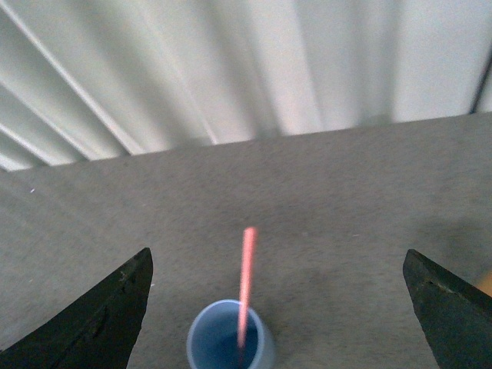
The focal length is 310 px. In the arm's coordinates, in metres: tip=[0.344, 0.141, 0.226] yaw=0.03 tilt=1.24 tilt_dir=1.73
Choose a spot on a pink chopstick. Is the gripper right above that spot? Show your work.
Pink chopstick: at (241, 337)
Going straight down, the gripper lands: below the picture
Offset right in the picture ≈ -0.099 m
Offset up in the picture ≈ 0.037 m
Picture right, in the arm's axes = (cos(yaw), sin(yaw)) = (cos(0.03), sin(0.03)) = (1.000, 0.030)
Picture up, in the arm's axes = (-sin(yaw), cos(yaw)) = (-0.030, 1.000)
Move = offset right · picture right + offset up · picture up = -0.099 · (1.000, 0.030) + 0.037 · (-0.030, 1.000) = (-0.100, 0.034) m
New position = tip + move = (0.344, 0.141) + (-0.100, 0.034) = (0.244, 0.175) m
Distance to move = √((-0.100)² + 0.034²) = 0.106 m
Lined up (within 0.02 m)? 0.106 ≥ 0.02, so no
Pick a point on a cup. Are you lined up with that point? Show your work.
Cup: at (212, 334)
Going straight down, the gripper lands: below the picture
Offset right in the picture ≈ -0.132 m
Offset up in the picture ≈ 0.042 m
Picture right, in the arm's axes = (cos(yaw), sin(yaw)) = (cos(0.03), sin(0.03)) = (1.000, 0.030)
Picture up, in the arm's axes = (-sin(yaw), cos(yaw)) = (-0.030, 1.000)
Move = offset right · picture right + offset up · picture up = -0.132 · (1.000, 0.030) + 0.042 · (-0.030, 1.000) = (-0.133, 0.038) m
New position = tip + move = (0.344, 0.141) + (-0.133, 0.038) = (0.211, 0.179) m
Distance to move = √((-0.133)² + 0.038²) = 0.138 m
Lined up (within 0.02 m)? 0.138 ≥ 0.02, so no
